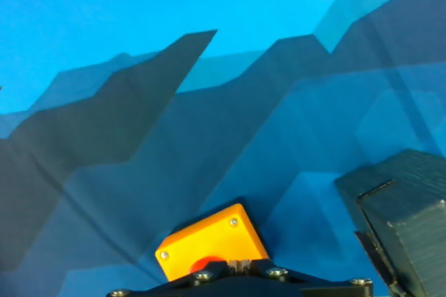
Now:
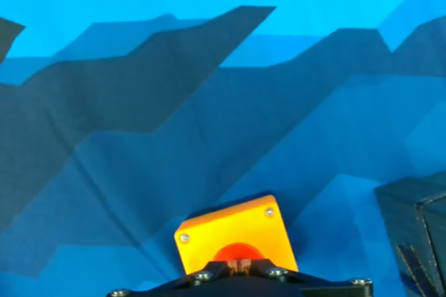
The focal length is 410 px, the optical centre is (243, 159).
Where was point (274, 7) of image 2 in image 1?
[215, 30]
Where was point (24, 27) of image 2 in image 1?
[0, 88]
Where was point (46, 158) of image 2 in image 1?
[42, 198]
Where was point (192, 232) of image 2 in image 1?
[170, 249]
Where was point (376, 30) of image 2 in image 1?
[312, 35]
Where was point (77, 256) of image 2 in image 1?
[84, 277]
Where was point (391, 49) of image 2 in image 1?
[329, 50]
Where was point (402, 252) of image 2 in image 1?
[359, 239]
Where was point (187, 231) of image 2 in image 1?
[166, 248]
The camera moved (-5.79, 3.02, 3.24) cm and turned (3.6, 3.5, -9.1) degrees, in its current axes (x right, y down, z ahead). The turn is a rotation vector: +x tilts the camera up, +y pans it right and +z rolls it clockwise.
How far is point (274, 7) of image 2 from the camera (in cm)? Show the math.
In image 1: (215, 30)
Lens distortion: small
Without the rotation = (215, 30) rotated by (-3.6, -3.5, 9.1) degrees = (209, 52)
Parallax in x = 209 − 274 = -65 px
Pixels from centre = 209 − 243 = -34 px
Depth = (focal length × move right − pixels from centre × move ahead) / parallax = (410 × (-5.79) − (-34) × 3.24) / (-65) = (-2373.9 − (-110.16)) / (-65) = -2263.74 / (-65) = 34.8 cm
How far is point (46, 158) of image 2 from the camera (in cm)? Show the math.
In image 1: (42, 198)
Lens distortion: small
Without the rotation = (42, 198) rotated by (-3.6, -3.5, 9.1) degrees = (3, 190)
Parallax in x = 3 − 46 = -43 px
Pixels from centre = 3 − 243 = -240 px
Depth = (focal length × move right − pixels from centre × move ahead) / parallax = (410 × (-5.79) − (-240) × 3.24) / (-43) = (-2373.9 − (-777.6)) / (-43) = -1596.3 / (-43) = 37.1 cm
